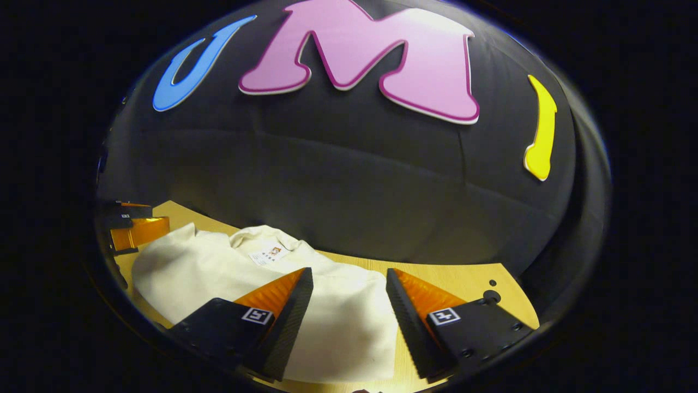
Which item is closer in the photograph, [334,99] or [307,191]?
[334,99]

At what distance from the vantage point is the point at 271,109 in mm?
196

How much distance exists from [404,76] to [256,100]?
209 mm

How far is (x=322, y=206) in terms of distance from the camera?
0.910 ft

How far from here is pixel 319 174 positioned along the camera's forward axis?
24.8 cm

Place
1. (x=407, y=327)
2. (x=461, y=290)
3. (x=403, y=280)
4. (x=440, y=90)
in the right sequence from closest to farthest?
(x=407, y=327) < (x=403, y=280) < (x=440, y=90) < (x=461, y=290)

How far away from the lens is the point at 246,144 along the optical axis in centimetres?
22.7

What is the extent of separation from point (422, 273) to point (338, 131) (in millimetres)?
323

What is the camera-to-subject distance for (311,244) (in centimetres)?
33.2

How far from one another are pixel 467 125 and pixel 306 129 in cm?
22.6

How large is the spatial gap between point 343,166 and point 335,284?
0.191m

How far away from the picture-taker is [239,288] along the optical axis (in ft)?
0.602

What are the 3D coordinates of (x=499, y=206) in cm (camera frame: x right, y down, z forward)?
(29.2, 1.2, 24.7)

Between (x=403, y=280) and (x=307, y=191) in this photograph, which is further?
(x=307, y=191)

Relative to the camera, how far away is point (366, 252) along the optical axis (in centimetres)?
32.8

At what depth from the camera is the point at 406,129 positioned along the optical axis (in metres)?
0.201

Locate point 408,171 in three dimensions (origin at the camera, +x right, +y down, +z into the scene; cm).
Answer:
(8.1, -4.7, 23.2)

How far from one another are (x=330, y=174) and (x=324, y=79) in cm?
15.4

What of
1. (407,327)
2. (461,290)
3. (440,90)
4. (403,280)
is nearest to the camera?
(407,327)

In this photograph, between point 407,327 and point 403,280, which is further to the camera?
point 403,280

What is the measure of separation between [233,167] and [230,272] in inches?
7.93

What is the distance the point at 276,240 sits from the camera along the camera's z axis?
1.005ft

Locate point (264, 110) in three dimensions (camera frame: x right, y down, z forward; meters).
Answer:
(-0.124, -0.148, 0.197)
